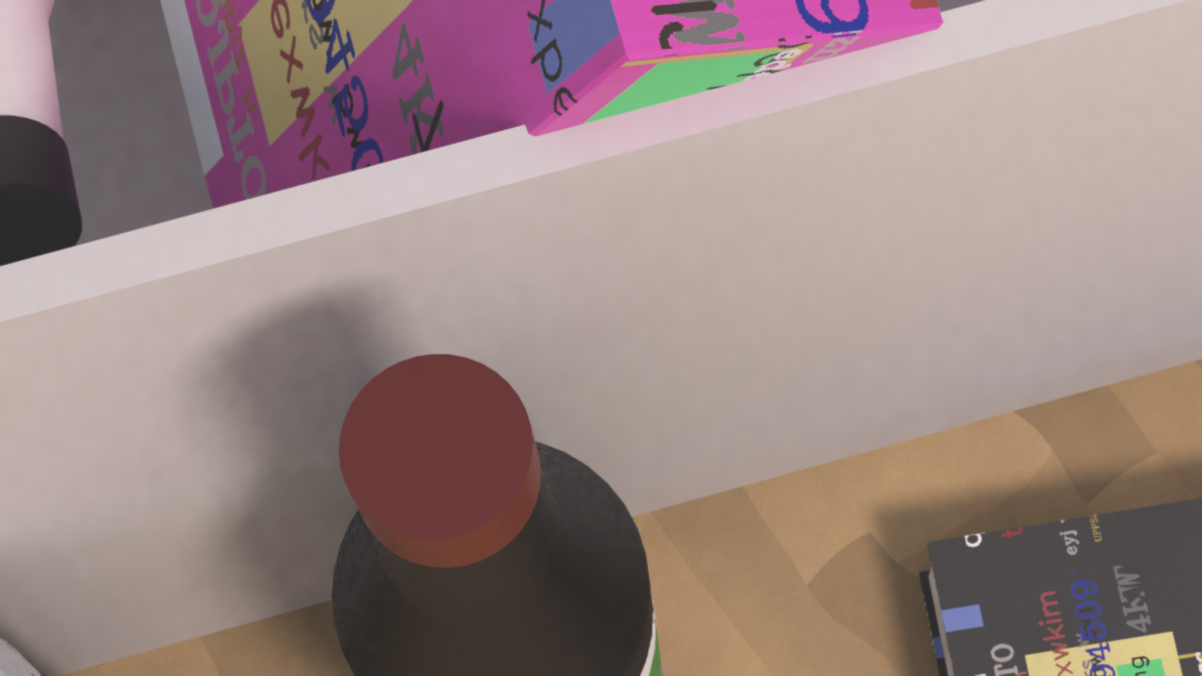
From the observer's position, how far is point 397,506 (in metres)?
0.393

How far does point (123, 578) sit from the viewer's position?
0.565 meters

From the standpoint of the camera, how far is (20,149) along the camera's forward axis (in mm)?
487

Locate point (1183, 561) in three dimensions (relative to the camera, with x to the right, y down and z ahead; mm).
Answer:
(133, 51, 588)

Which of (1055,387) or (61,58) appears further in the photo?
(61,58)

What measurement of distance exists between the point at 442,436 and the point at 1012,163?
0.136m

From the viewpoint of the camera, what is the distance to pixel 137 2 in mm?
679

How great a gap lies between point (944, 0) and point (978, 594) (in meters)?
0.166

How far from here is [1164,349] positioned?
2.029 ft

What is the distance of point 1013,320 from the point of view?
56.4cm

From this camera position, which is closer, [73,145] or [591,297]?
[591,297]

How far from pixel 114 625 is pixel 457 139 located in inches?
7.96

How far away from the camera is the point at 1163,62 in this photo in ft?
1.471

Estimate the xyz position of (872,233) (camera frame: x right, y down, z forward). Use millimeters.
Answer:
(52, -20, 489)

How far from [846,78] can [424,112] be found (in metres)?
0.078

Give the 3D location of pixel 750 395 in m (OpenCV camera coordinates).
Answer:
(0.033, 0.013, 0.564)

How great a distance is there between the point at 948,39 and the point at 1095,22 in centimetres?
2.4

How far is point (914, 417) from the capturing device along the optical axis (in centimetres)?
61.4

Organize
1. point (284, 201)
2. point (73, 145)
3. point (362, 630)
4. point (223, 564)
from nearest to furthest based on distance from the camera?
point (284, 201) → point (362, 630) → point (223, 564) → point (73, 145)

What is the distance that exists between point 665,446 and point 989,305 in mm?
82

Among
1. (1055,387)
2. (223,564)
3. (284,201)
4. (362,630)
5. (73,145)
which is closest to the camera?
(284,201)

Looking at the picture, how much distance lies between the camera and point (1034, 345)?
58.6cm

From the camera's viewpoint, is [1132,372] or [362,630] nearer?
[362,630]
